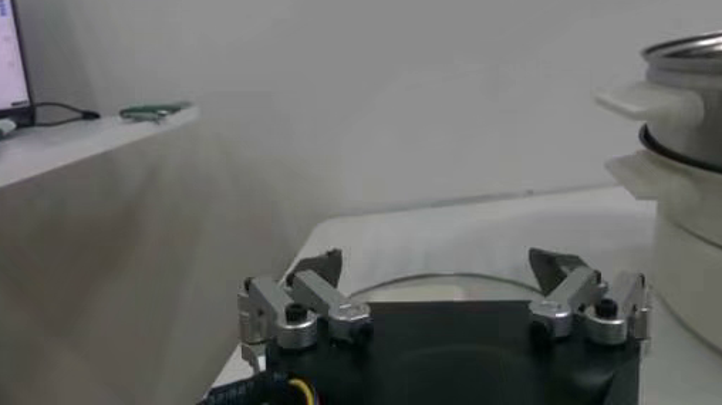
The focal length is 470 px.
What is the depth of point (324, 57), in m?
0.69
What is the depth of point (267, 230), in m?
0.77
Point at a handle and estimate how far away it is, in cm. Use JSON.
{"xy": [643, 103], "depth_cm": 32.3}
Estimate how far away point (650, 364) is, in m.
0.34
